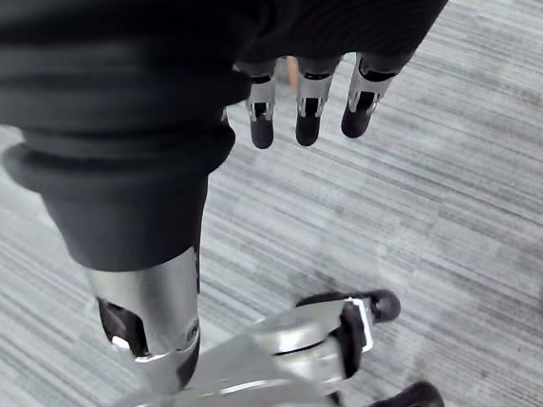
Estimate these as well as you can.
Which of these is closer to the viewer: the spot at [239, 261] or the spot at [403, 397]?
the spot at [403, 397]

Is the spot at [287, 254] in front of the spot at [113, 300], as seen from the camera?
no

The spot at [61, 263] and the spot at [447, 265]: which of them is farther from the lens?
the spot at [61, 263]

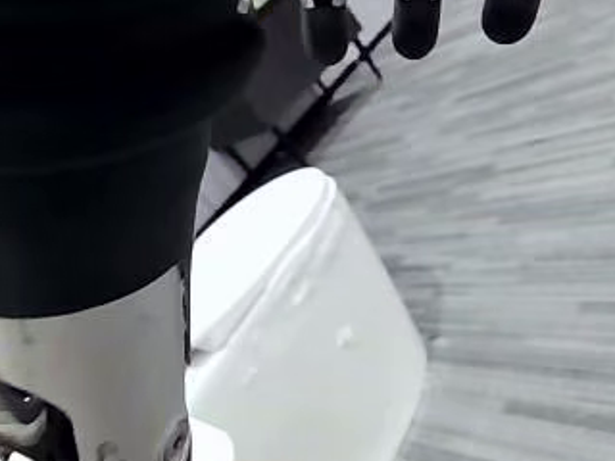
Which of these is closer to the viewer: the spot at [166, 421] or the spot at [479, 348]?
the spot at [166, 421]

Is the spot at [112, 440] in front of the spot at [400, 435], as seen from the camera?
yes

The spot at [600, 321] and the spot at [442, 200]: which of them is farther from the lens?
the spot at [442, 200]

